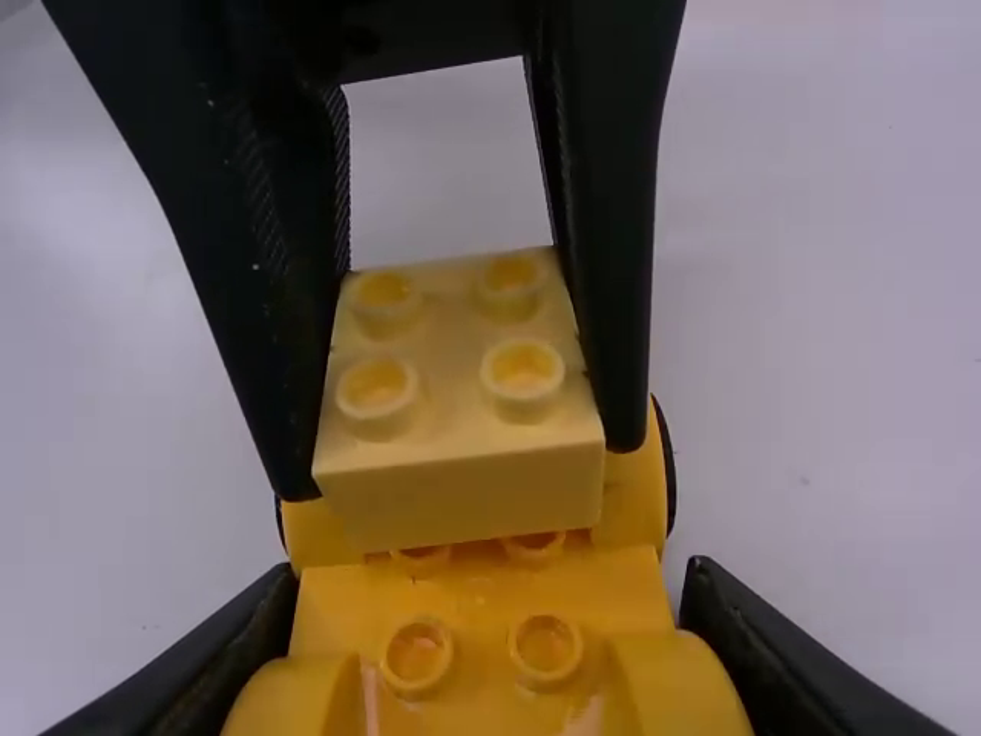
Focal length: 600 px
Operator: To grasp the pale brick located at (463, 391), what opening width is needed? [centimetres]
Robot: The pale brick located at (463, 391): about 3.3 cm.
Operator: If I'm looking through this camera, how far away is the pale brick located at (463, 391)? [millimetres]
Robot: 75 mm from the camera.
